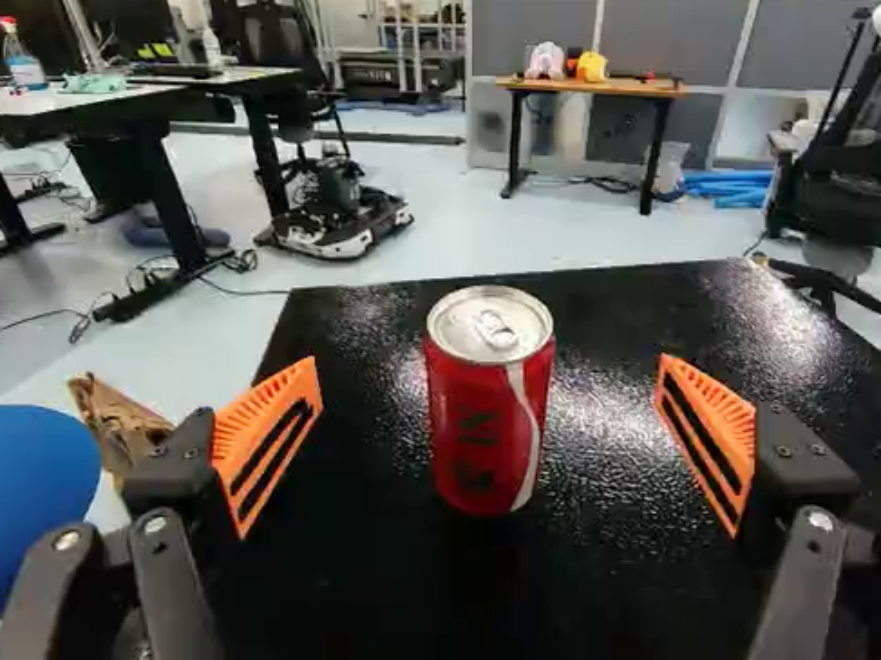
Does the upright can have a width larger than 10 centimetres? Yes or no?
no
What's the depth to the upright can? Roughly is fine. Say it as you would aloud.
nineteen centimetres
